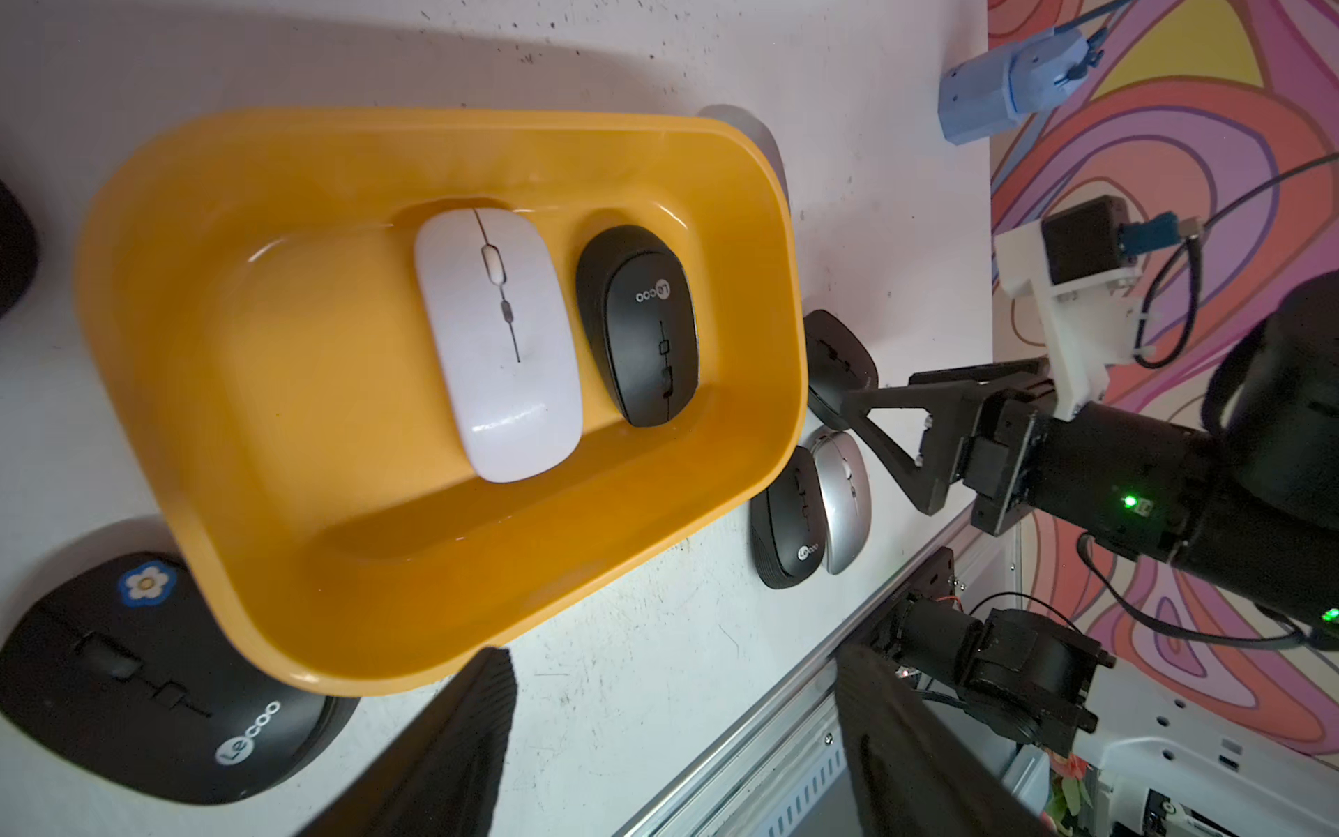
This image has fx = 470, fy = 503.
Q: gripper aperture needed for the black mouse at [634, 303]?
A: Approximately 0.056m
Q: Is it the black mouse at [634, 303] or the flower-sticker mouse at [146, 585] that's farther from the camera?
A: The black mouse
